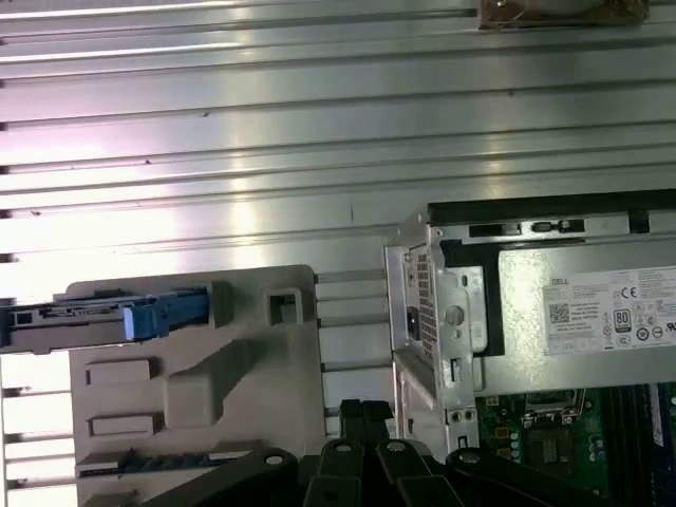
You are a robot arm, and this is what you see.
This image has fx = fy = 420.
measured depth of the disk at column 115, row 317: 22 cm
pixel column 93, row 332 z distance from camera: 22 cm
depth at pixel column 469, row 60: 39 cm
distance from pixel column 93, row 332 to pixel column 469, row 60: 38 cm
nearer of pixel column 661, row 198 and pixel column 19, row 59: pixel column 661, row 198
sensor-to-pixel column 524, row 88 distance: 39 cm
